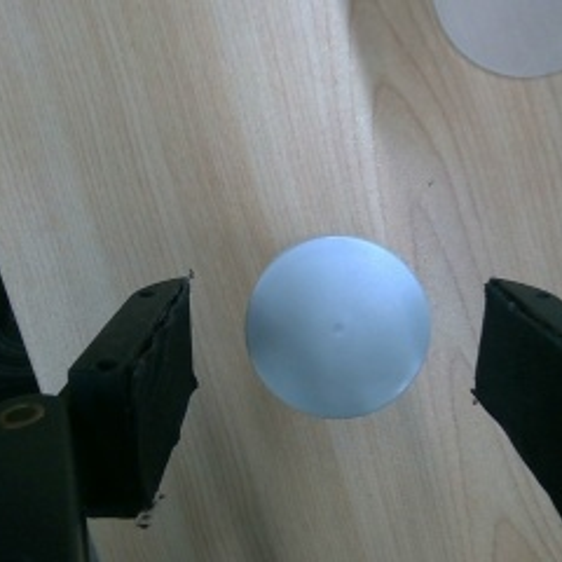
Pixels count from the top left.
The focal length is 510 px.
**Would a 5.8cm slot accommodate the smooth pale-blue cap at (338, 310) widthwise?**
yes

